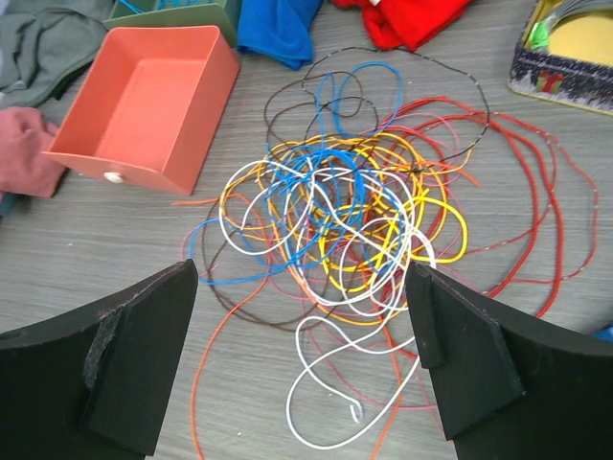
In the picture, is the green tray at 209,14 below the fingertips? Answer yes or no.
no

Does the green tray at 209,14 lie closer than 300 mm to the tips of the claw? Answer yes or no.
no

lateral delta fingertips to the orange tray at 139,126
left: 227 mm

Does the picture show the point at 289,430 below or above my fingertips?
below

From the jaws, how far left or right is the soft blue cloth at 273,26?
left: 39 mm

